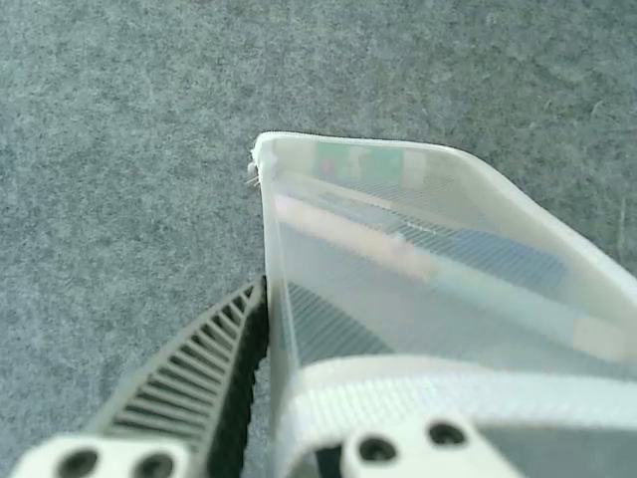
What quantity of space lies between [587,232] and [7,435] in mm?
344

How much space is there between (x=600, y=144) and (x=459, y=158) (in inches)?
3.40

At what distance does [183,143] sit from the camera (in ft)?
0.90

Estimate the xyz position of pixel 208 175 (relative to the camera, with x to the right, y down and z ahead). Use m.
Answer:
(-0.067, -0.039, 0.270)

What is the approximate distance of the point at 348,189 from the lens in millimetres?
253

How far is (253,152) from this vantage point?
27.1 centimetres

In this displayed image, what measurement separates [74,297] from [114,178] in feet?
0.24

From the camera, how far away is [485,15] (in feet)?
0.95

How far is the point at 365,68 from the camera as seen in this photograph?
0.28 meters

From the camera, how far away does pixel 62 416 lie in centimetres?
24.8

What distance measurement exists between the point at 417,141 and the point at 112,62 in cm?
19.6

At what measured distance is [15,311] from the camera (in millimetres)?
256

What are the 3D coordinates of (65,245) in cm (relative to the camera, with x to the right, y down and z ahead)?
(-14.7, 0.2, 26.2)

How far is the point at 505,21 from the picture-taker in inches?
11.41

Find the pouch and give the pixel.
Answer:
(418,299)
